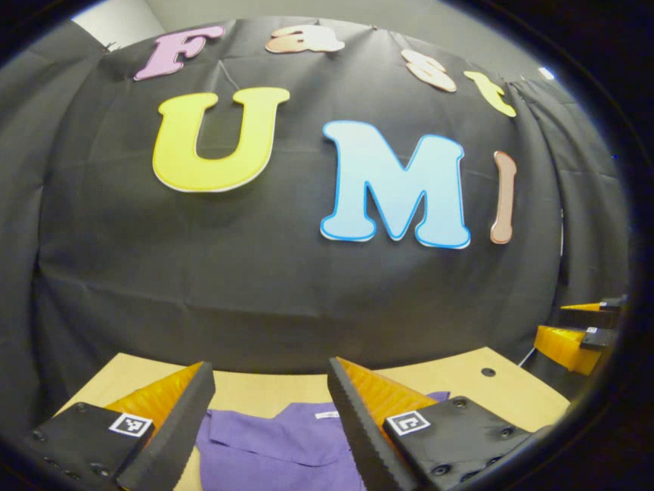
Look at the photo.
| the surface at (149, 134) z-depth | 0.433 m |
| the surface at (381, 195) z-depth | 0.491 m |
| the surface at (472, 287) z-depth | 0.586 m |
